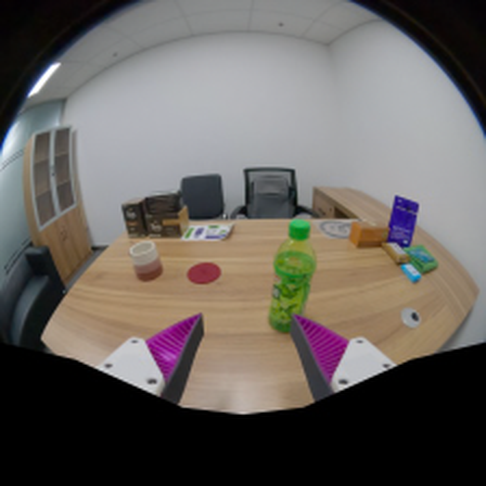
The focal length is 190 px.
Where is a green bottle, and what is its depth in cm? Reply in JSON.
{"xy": [293, 263], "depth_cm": 24.8}
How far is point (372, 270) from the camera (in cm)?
45.5
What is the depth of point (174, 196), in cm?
61.1
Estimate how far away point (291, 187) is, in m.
1.399
